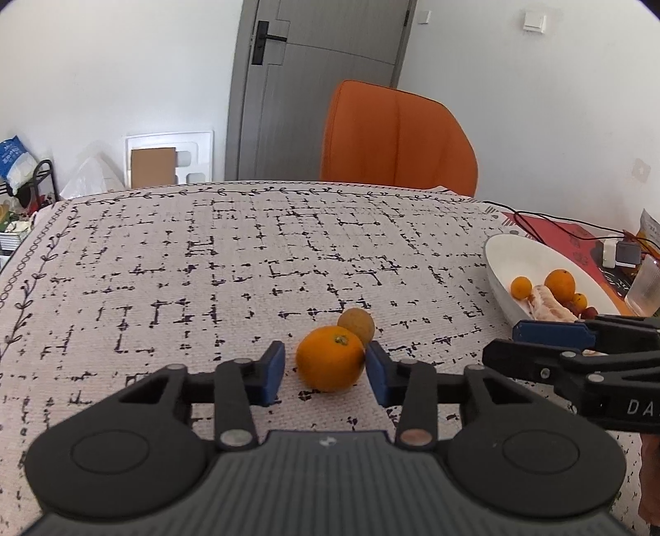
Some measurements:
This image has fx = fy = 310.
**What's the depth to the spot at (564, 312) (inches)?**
8.9 inches

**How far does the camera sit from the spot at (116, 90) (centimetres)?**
101.8 centimetres

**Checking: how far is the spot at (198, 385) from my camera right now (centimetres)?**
8.8 centimetres

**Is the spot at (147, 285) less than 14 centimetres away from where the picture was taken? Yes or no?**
no

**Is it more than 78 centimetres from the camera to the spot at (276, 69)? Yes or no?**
yes

